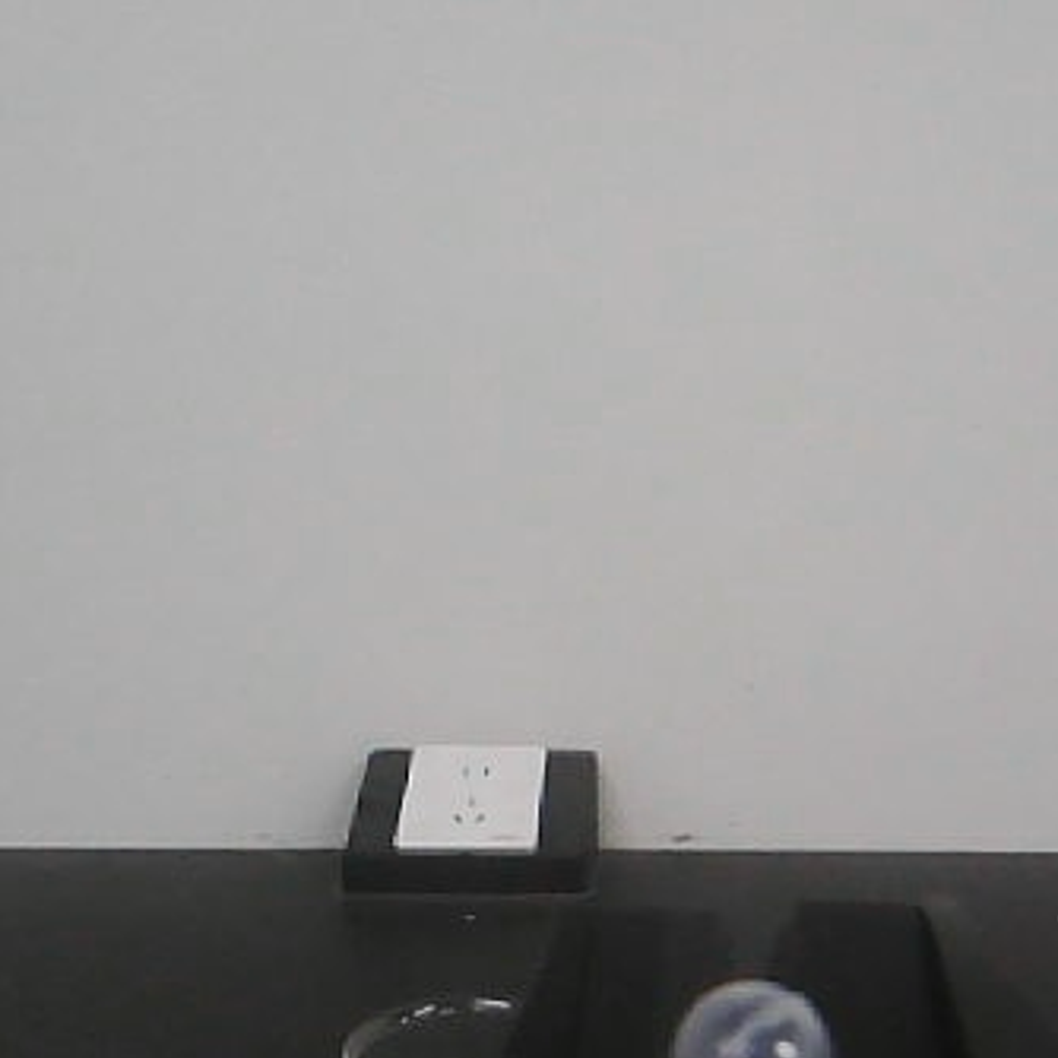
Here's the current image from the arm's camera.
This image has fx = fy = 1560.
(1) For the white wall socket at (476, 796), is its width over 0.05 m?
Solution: yes
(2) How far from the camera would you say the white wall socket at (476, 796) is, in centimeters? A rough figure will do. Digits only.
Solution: 97
